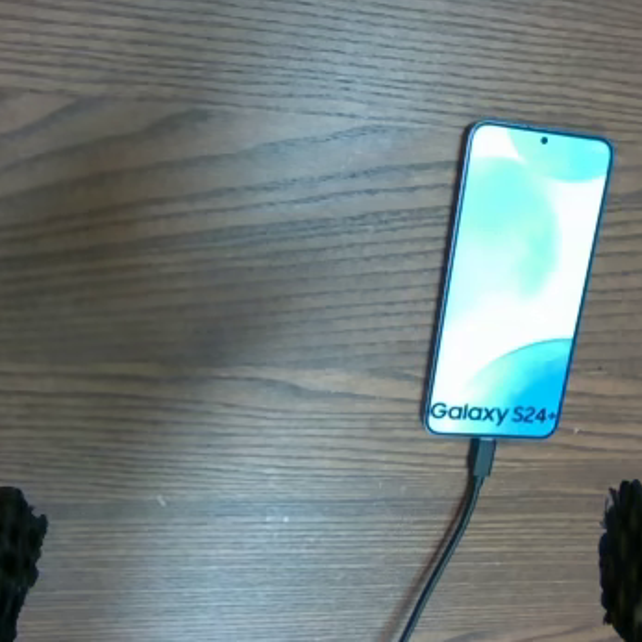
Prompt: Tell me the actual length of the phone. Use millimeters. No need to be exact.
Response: It comes to about 156 mm.

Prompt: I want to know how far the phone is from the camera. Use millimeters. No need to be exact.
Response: About 300 mm.

